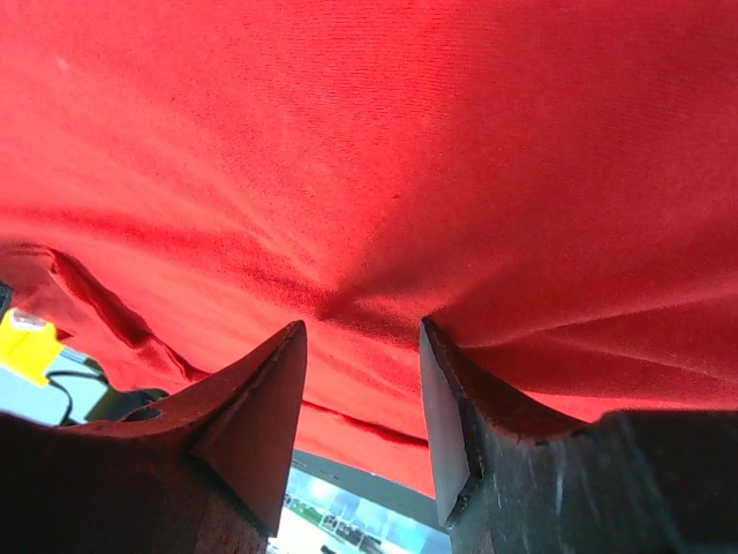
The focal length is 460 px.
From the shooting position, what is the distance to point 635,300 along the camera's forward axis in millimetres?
91

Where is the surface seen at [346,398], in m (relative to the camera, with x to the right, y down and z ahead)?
(-0.015, 0.058, 0.213)

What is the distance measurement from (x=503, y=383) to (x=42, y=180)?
18.9 centimetres

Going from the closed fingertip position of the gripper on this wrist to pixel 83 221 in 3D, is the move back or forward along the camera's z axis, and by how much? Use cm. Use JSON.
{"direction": "forward", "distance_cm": 3.7}

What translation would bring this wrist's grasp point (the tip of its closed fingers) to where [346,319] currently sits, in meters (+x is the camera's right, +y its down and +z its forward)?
(-0.005, -0.004, 0.001)

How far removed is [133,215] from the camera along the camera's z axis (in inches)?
6.50

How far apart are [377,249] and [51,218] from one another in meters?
0.166

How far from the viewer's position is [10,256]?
24.9cm

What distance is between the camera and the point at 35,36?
4.44 inches

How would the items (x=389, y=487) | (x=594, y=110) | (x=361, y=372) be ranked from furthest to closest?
(x=389, y=487)
(x=361, y=372)
(x=594, y=110)

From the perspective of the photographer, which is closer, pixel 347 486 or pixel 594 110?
pixel 594 110

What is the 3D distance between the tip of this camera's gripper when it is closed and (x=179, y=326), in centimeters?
13.4

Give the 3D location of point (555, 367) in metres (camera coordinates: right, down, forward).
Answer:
(0.048, 0.025, 0.122)

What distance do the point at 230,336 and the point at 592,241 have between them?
0.580 ft

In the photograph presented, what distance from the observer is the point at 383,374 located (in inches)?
6.83

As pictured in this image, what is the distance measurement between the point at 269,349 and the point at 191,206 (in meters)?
0.058

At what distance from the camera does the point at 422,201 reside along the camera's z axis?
98 mm

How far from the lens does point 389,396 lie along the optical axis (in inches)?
7.56

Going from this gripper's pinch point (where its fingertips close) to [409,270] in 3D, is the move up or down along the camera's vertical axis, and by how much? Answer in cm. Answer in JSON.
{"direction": "up", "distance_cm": 2.0}

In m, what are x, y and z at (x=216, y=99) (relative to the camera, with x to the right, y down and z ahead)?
(-0.037, -0.039, 0.102)

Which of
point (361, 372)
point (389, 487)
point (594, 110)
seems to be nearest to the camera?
point (594, 110)

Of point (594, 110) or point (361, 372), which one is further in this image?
point (361, 372)

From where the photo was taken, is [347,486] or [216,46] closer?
[216,46]

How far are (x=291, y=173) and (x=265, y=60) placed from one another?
2.8cm

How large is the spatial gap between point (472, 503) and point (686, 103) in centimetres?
6.5

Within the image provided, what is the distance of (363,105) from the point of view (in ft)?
0.282

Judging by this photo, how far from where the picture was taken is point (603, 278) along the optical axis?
9.2cm
